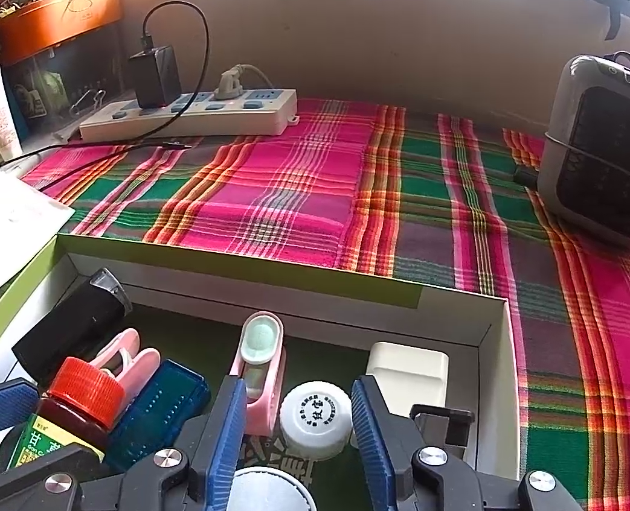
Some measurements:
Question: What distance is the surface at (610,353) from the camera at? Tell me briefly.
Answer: 15.8 centimetres or so.

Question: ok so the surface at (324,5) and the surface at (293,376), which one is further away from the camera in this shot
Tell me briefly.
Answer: Looks like the surface at (324,5).

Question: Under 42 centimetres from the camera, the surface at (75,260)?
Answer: yes

